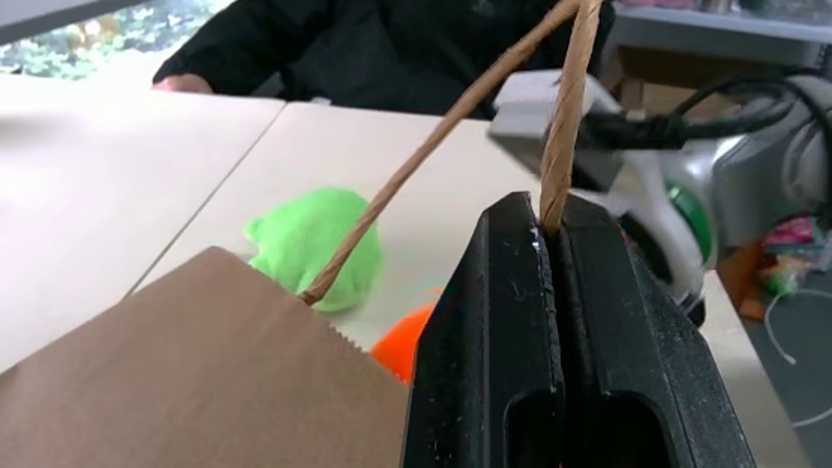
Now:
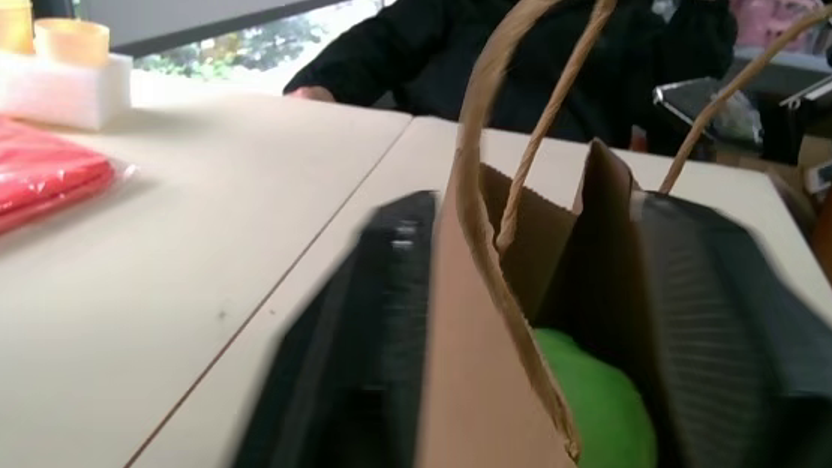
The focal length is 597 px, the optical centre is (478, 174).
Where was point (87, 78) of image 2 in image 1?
out of view
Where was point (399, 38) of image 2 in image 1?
[281, 15]
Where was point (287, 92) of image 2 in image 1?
[154, 83]
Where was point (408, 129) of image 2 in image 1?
[280, 117]
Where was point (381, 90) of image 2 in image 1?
[267, 72]
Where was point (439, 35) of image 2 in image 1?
[323, 10]
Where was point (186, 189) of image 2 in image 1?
[20, 205]
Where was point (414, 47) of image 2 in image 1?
[297, 25]
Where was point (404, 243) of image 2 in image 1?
on the gripper
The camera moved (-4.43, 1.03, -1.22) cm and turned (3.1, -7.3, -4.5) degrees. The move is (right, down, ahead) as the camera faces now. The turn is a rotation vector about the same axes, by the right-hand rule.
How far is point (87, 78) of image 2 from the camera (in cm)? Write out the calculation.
Same point in image 1: out of view, so can't triangulate
Depth by eye ≈ 51.8 cm
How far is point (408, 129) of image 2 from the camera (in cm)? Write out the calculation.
Same point in image 1: (280, 117)
Lens distortion: small
With the camera's turn undone = (280, 117) rotated by (-3.1, 7.3, 4.5) degrees = (366, 139)
Disparity in x = 366 - 408 = -42 px
Pixels from centre = 366 - 478 = -112 px
Depth = (focal length × move right - pixels from centre × move ahead) / disparity = (597 × (-4.43) - (-112) × (-1.22)) / (-42) = (-2644.71 - 136.64) / (-42) = -2781.35 / (-42) = 66.2 cm
